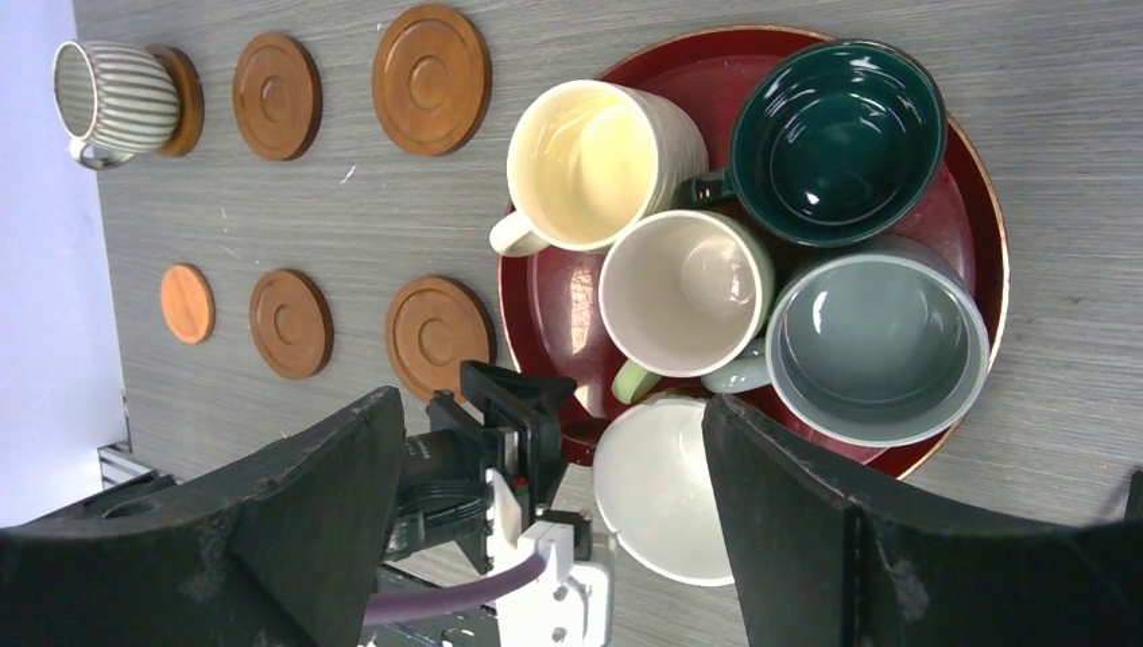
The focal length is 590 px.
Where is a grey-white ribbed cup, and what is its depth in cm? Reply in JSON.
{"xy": [116, 97], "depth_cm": 52.6}
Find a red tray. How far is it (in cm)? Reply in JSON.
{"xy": [704, 68], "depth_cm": 35.6}
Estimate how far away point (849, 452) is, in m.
0.35
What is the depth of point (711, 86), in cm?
35.6
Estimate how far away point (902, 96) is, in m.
0.27
